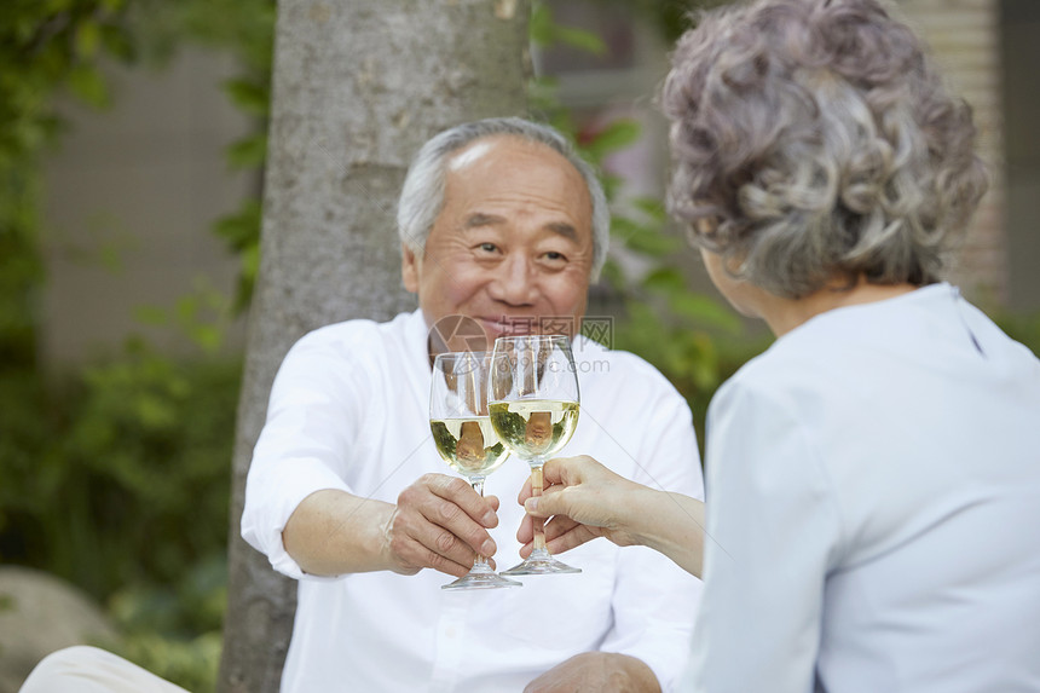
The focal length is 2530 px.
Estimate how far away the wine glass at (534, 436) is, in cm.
221.6
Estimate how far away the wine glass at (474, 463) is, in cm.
222.0
